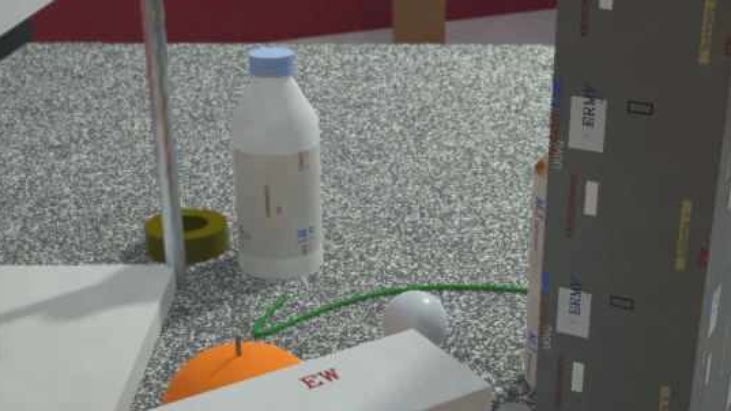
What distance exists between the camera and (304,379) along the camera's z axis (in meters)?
0.287

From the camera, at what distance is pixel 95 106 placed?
114.1 cm

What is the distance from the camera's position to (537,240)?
561mm

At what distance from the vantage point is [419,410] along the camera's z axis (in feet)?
0.893

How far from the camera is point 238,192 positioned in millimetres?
730

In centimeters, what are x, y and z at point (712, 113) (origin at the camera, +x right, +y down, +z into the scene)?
(10.0, -2.7, 30.3)

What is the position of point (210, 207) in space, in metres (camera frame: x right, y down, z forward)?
(-0.125, 0.002, 0.867)

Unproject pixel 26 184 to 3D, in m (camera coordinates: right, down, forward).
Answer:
(-0.287, -0.017, 0.923)

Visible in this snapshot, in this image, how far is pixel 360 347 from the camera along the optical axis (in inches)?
11.90

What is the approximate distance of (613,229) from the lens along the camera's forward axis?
1.082ft

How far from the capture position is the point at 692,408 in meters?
0.342

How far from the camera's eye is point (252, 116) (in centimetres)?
70.5
